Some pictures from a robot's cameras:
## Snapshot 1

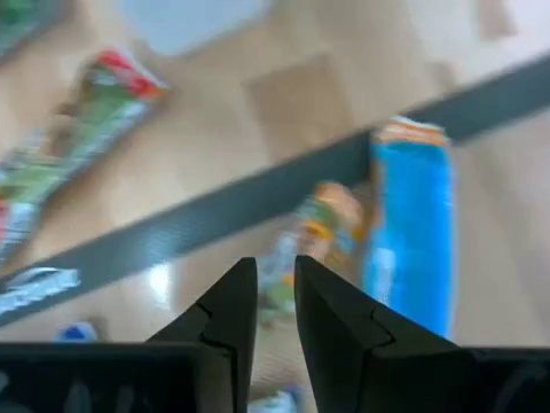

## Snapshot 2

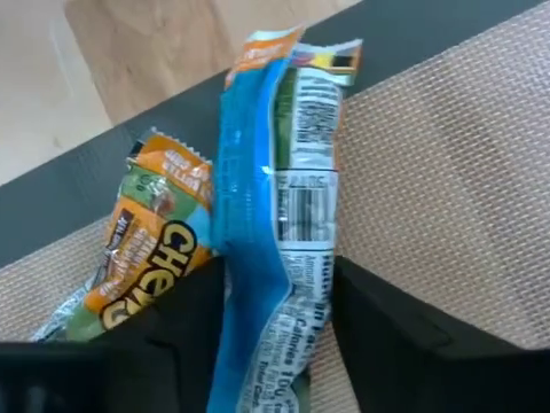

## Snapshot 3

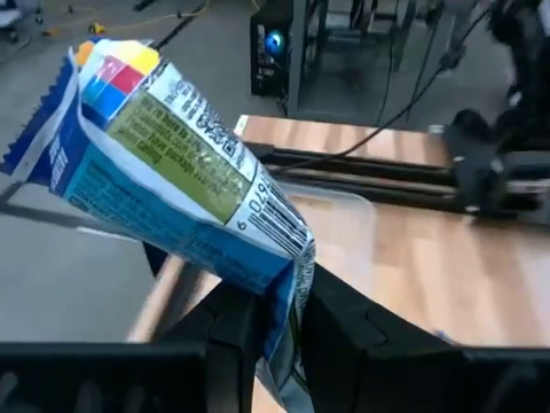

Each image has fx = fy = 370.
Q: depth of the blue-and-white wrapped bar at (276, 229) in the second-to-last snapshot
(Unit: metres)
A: 0.086 m.
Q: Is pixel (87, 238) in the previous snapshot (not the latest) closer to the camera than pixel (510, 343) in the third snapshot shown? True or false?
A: True.
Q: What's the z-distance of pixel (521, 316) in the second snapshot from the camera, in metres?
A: 0.113 m.
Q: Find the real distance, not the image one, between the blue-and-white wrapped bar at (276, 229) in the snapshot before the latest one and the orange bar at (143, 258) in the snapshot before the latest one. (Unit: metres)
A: 0.032 m.
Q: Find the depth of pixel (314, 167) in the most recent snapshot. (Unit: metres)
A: 0.545 m.
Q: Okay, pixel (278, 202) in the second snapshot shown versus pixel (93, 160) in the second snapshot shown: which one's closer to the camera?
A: Pixel (278, 202) in the second snapshot shown.
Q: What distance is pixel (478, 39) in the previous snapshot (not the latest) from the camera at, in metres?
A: 0.116 m.
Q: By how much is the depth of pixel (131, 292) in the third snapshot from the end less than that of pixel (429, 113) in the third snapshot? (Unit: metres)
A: 2.041 m.
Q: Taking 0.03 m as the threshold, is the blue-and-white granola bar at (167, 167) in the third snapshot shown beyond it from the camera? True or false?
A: True.
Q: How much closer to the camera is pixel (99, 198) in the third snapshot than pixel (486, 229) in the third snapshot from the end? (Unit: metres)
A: 0.117 m.
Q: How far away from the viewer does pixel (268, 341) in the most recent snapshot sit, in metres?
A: 0.087 m.
